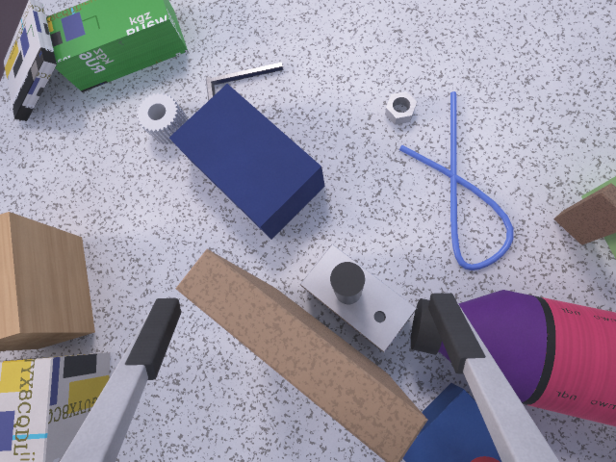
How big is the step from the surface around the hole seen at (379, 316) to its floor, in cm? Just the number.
1.2
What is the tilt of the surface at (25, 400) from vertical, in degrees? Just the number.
90
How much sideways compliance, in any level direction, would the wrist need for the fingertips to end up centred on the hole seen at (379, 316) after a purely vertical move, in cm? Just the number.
3.5
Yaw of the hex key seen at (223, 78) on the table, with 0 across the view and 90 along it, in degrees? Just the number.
10
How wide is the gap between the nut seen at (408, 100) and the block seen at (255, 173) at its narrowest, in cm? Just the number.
6.9
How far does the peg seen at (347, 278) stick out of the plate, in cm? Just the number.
5.7
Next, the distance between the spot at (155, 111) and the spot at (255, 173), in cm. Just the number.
10.6
